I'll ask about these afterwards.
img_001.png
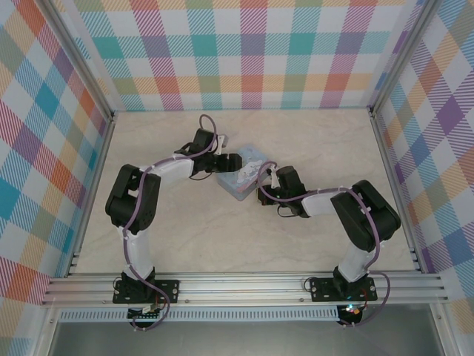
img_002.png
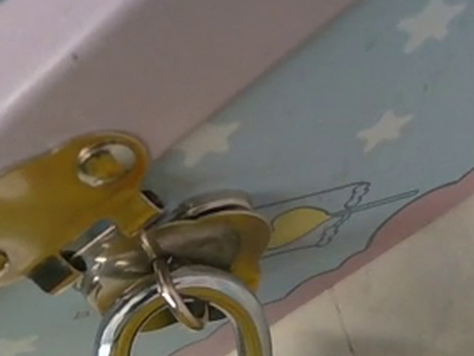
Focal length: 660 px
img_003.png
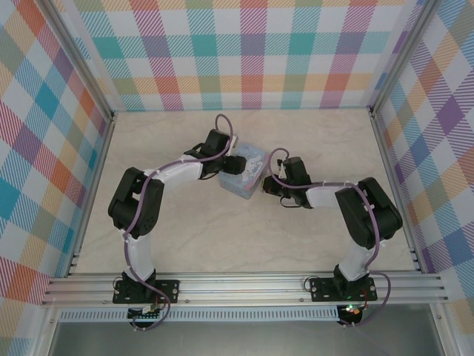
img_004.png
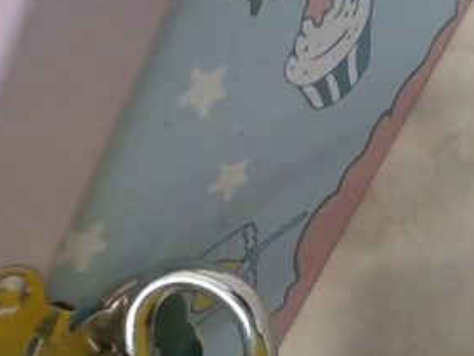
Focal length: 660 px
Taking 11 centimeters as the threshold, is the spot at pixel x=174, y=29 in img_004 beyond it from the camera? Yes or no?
No.
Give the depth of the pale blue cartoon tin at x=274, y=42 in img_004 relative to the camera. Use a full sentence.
The pale blue cartoon tin at x=274, y=42 in img_004 lies at roughly 8.3 centimeters from the camera.
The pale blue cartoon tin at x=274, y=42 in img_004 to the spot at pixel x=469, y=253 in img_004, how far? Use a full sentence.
The vector from the pale blue cartoon tin at x=274, y=42 in img_004 to the spot at pixel x=469, y=253 in img_004 has a length of 4.8 centimeters.
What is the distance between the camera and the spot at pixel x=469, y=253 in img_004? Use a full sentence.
The distance from the camera to the spot at pixel x=469, y=253 in img_004 is 10.4 centimeters.
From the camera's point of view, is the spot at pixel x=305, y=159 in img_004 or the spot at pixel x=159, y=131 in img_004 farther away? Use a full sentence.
Of the spot at pixel x=159, y=131 in img_004 and the spot at pixel x=305, y=159 in img_004, the more remote from the camera is the spot at pixel x=305, y=159 in img_004.
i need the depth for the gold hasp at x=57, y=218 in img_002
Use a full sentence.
The camera is separated from the gold hasp at x=57, y=218 in img_002 by 6.2 centimeters.
